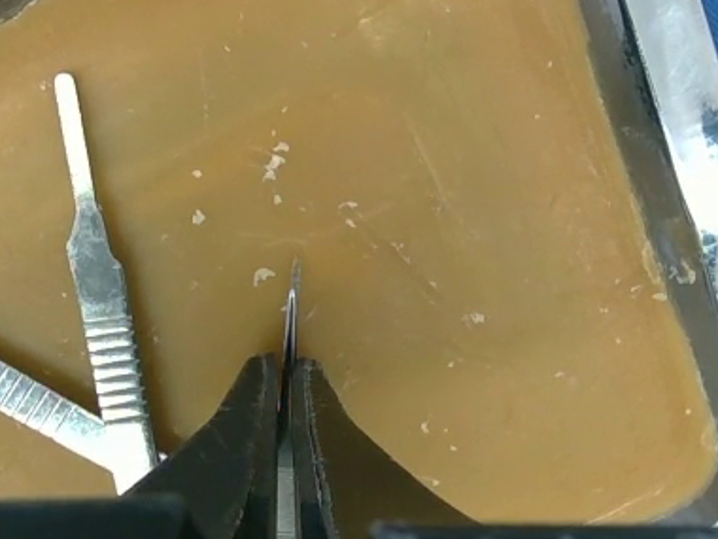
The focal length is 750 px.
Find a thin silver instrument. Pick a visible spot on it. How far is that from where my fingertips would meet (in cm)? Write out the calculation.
Where the fingertips would meet: at (286, 377), depth ≈ 14.9 cm
Thin silver instrument: at (99, 277), depth ≈ 14.1 cm
Forward = object depth - fingertip depth = 14.1 - 14.9 = -0.8 cm
Right of the fingertips ≈ -3.5 cm
Down from the fingertips ≈ -2.0 cm
Distance = √(forward² + right² + down²) = √((-0.8)² + (-3.5)² + (-2.0)²) = 4.1 cm
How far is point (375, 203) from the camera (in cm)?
14.1
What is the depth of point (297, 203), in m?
0.140
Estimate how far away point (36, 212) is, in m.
0.137
